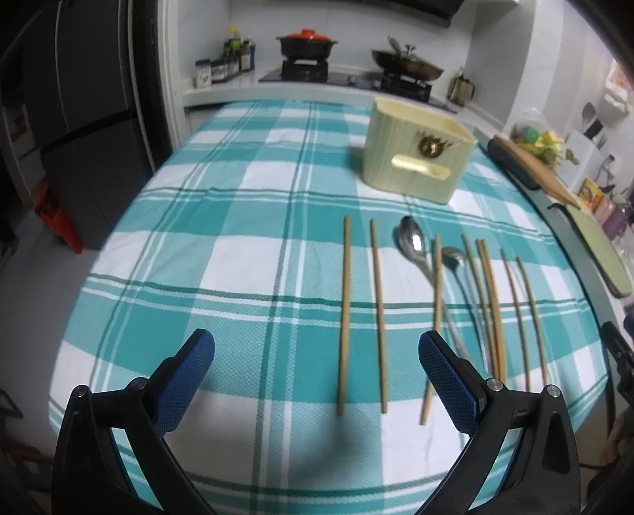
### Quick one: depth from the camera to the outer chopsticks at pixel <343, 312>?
Around 22.3cm.

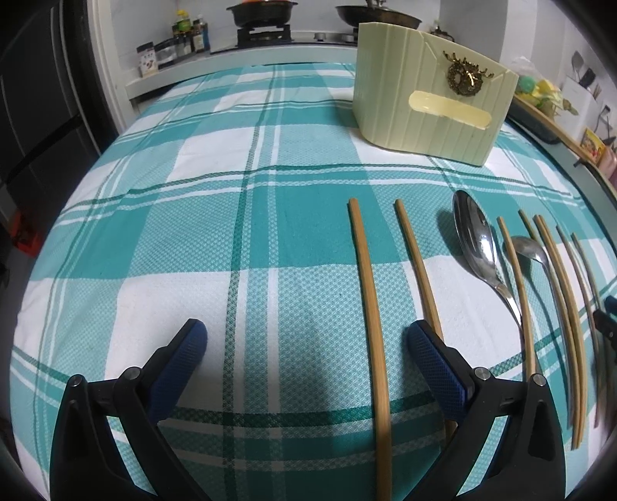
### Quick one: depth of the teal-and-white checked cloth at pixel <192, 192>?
Around 16.7cm.

